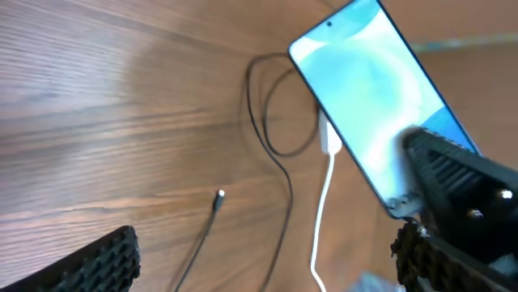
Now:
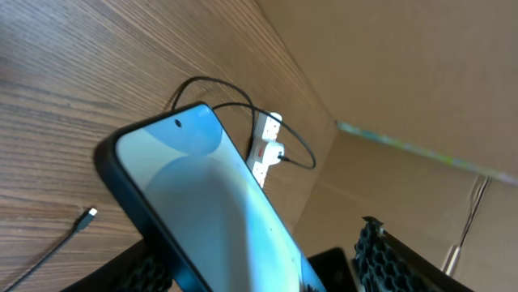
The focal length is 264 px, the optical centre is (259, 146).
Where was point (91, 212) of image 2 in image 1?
[220, 194]
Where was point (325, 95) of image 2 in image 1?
hidden
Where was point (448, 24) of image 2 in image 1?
out of view
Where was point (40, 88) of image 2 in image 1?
[159, 114]
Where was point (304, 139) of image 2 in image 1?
hidden
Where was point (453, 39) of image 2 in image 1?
out of view
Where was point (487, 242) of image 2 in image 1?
out of view
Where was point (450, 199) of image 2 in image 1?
out of view
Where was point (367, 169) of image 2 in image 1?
[443, 82]
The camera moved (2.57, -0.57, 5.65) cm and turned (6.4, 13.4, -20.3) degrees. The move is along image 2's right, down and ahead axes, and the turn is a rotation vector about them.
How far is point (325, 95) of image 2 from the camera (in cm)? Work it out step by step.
In image 1: hidden, so can't triangulate
Depth ≈ 71.6 cm
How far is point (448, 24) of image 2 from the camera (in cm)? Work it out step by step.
In image 1: out of view, so can't triangulate
Depth ≈ 32.4 cm
